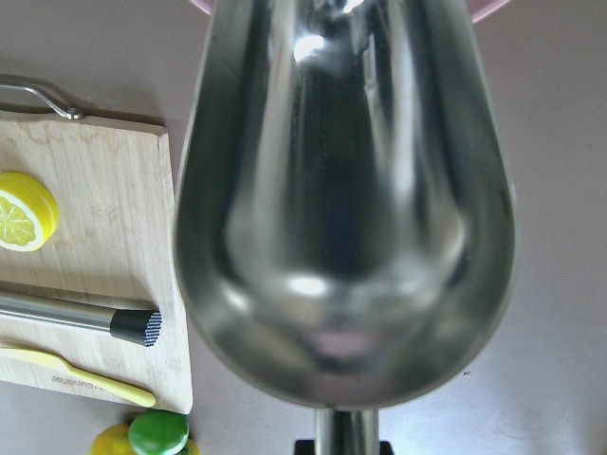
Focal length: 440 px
Question: depth of pixel column 51, row 434
Round it.
Answer: Approximately 58 cm.

Question: camera to pixel column 111, row 440 distance pls
Round it.
Answer: The camera is 50 cm from pixel column 111, row 440.

Question: Could you check if pixel column 15, row 280 is closer to the camera than 95 cm?
Answer: Yes

Question: Can you tell me which is farther away, pixel column 133, row 262 or pixel column 368, row 405?
Answer: It would be pixel column 133, row 262.

Question: Depth reading at pixel column 173, row 30? Round it.
Answer: Close to 28 cm.

Question: Determine the distance from pixel column 379, row 144 to pixel column 51, row 434. Round it.
Answer: Somewhere around 65 cm.

